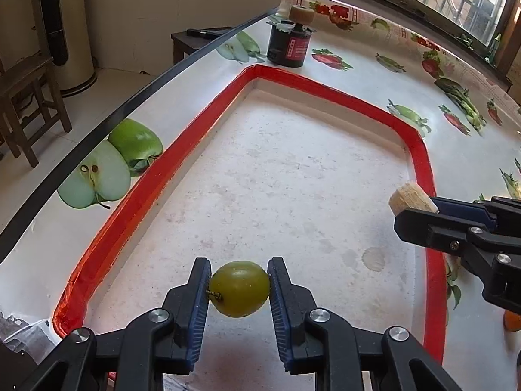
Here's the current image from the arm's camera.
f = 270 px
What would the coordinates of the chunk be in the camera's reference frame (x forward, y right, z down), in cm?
(13.6, 10.3, 0.0)
